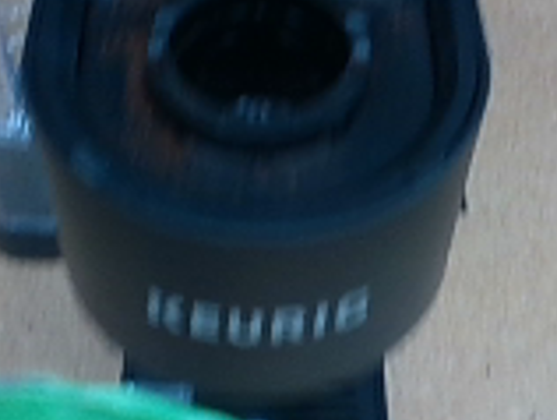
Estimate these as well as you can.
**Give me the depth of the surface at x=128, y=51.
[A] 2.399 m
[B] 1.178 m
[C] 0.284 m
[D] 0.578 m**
C

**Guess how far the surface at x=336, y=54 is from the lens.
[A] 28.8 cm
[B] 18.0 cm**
A

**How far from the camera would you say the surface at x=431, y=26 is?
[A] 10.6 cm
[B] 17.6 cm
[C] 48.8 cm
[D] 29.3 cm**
D

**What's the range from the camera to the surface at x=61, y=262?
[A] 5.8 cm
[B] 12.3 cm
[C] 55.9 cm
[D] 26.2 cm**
C

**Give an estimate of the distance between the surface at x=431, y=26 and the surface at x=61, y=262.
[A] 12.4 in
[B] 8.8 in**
A

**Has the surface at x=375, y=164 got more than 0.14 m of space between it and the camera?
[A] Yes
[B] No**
A

